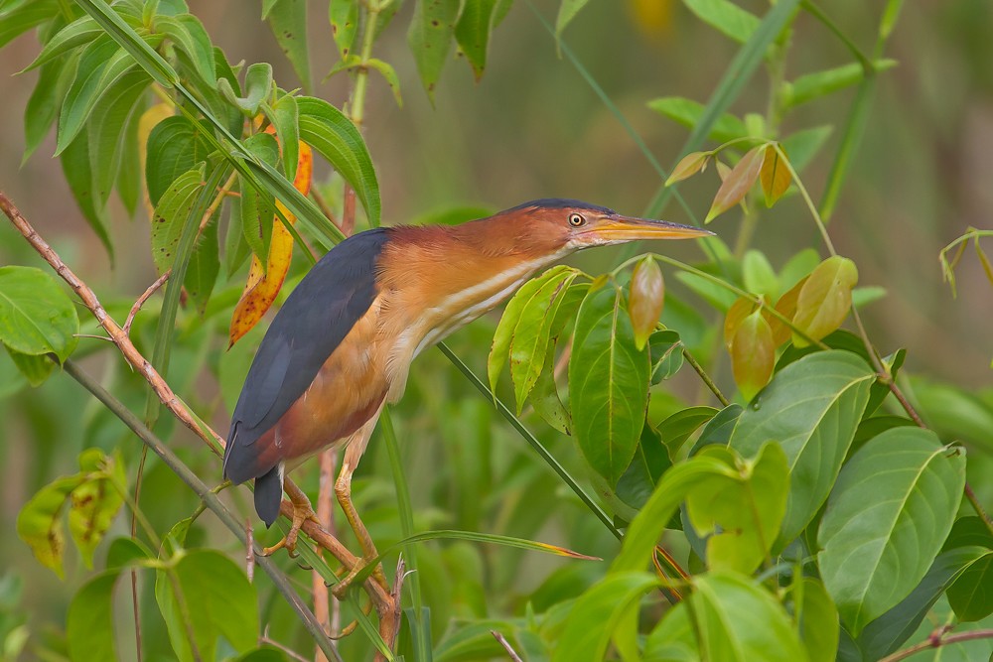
The drooping yellow leaf at pixel column 275, row 260 and the bird at pixel column 386, row 333 are 6.0 cm apart.
Pixel column 888, row 458 and pixel column 616, row 347 are 9.2 cm apart.
Pixel column 64, row 442 and pixel column 24, row 334 are 35.8 cm apart.
Looking at the bird and pixel column 24, row 334, the one further back is the bird.
Seen from the camera, the drooping yellow leaf at pixel column 275, row 260 lies at a depth of 64.7 cm.
Of pixel column 64, row 442 and pixel column 616, row 347, the one farther from the camera is pixel column 64, row 442.
The estimated depth of pixel column 888, row 458 from the camera is 52.9 cm.
